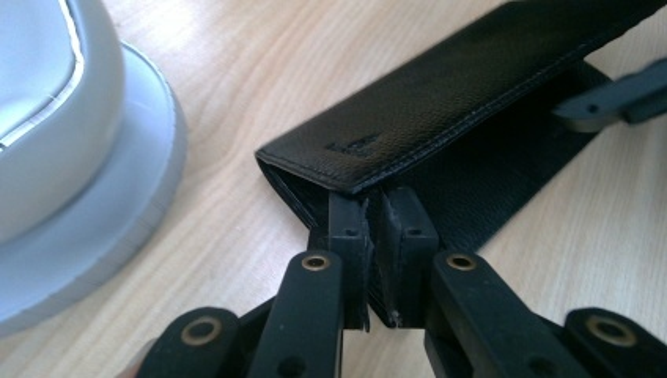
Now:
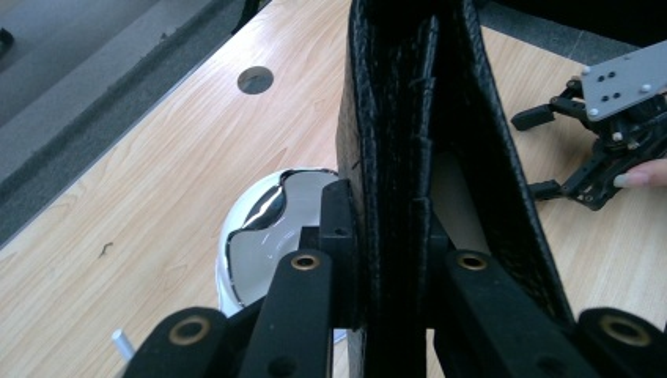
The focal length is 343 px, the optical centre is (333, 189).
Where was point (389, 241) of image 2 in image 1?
moved
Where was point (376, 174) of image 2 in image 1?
moved
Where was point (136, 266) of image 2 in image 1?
out of view
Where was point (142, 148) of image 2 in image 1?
out of view
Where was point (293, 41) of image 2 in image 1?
out of view
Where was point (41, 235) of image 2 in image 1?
out of view
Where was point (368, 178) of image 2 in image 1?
moved
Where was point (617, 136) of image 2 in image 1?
out of view
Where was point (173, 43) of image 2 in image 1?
out of view
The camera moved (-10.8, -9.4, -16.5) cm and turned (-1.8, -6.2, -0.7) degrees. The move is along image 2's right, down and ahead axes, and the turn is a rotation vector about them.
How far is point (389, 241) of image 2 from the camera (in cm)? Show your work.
Match in image 1: it moved, so can't triangulate
Depth by eye: about 7.5 cm
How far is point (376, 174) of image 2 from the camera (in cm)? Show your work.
Match in image 1: it moved, so can't triangulate
Depth by eye: about 7.3 cm
